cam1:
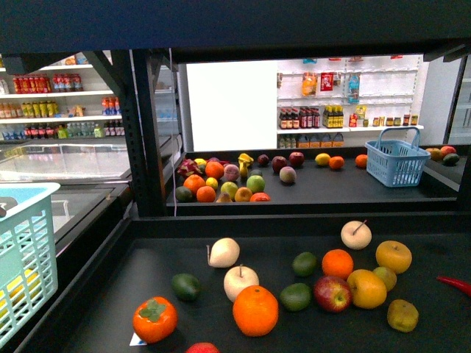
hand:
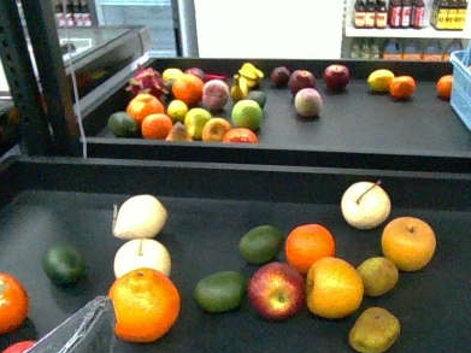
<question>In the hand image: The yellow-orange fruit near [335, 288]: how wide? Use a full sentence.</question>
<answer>The yellow-orange fruit near [335, 288] is approximately 0.080 meters in width.</answer>
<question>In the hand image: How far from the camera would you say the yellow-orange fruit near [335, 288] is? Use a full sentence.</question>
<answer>The distance from the camera to the yellow-orange fruit near [335, 288] is 0.668 meters.</answer>
